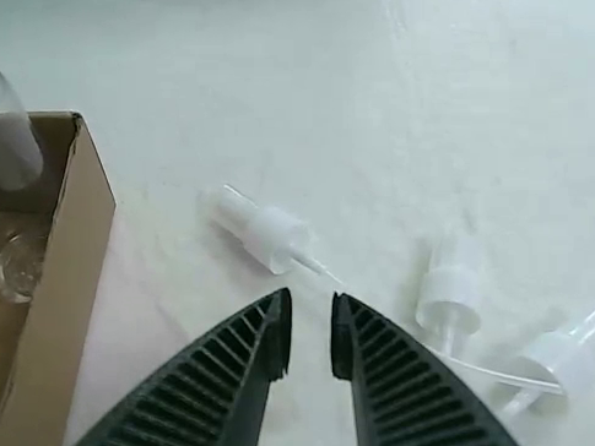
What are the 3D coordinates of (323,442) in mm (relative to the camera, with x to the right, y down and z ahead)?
(8, 71, 180)

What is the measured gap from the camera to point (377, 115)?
0.266 metres

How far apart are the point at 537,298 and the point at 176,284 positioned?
138 mm

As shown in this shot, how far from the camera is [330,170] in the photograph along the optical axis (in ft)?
0.809

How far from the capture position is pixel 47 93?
27.8cm

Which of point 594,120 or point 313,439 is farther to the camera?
point 594,120

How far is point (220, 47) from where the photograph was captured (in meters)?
0.297

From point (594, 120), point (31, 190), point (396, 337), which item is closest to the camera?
point (396, 337)

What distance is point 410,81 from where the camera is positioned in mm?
280

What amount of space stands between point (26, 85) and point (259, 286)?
0.549 ft

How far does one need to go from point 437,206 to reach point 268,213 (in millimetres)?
75

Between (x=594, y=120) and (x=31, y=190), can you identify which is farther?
(x=594, y=120)

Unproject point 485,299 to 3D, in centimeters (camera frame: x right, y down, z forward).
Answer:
(7.1, 2.9, 21.1)

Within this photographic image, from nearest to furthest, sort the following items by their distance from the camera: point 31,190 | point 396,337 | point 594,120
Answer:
point 396,337, point 31,190, point 594,120

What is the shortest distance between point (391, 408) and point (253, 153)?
174 millimetres

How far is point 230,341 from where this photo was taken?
4.60 inches

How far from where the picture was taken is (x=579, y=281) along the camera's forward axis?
0.214 metres

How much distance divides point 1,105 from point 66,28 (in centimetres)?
17.8

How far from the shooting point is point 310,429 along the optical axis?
18.2 cm

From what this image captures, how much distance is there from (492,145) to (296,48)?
11.4 cm

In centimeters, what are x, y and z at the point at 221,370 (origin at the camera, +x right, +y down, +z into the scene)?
(-1.4, 2.8, 10.5)

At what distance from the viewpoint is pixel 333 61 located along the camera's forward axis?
288 millimetres

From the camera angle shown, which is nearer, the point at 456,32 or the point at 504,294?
the point at 504,294
